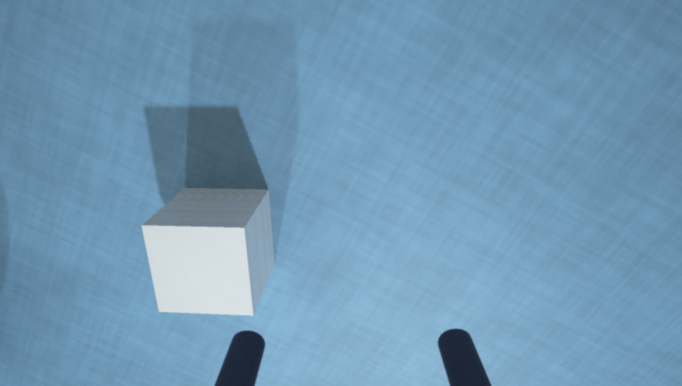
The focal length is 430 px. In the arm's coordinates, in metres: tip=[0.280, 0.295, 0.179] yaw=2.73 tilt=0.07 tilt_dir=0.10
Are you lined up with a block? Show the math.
Block: at (211, 251)
Going straight down, the gripper lands at: (361, 198)
Error right in the image ≈ -0.070 m
Error up in the image ≈ -0.008 m
Image right, in the arm's axes = (cos(yaw), sin(yaw)) = (cos(2.73), sin(2.73)) = (-0.916, 0.400)
Image up, in the arm's axes = (-sin(yaw), cos(yaw)) = (-0.400, -0.916)
Move = error right × image right + error up × image up = -0.070 × (-0.916, 0.400) + (-0.008) × (-0.400, -0.916) = (0.067, -0.021) m
New position = tip + move = (0.280, 0.295) + (0.067, -0.021) = (0.347, 0.274) m
Length of the move = √(0.067² + (-0.021)²) = 0.070 m
Lined up (within 0.02 m)? 0.070 ≥ 0.02, so no
